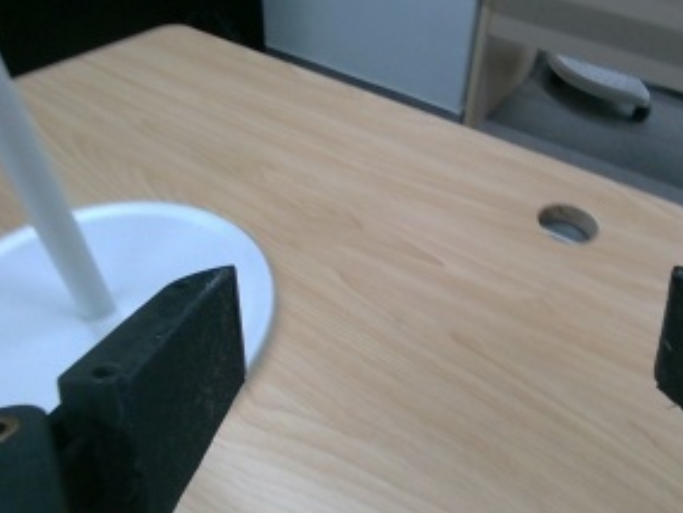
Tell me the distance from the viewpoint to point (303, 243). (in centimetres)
It's 39.6 centimetres away.
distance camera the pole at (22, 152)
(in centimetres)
Roughly 25.4 centimetres from the viewpoint.
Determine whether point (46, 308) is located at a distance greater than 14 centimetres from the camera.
yep
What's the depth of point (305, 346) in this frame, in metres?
Somewhere near 0.328 metres.
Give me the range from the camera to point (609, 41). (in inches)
Around 49.7 inches.
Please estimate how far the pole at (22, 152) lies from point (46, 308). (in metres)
I'd say 0.121 metres.
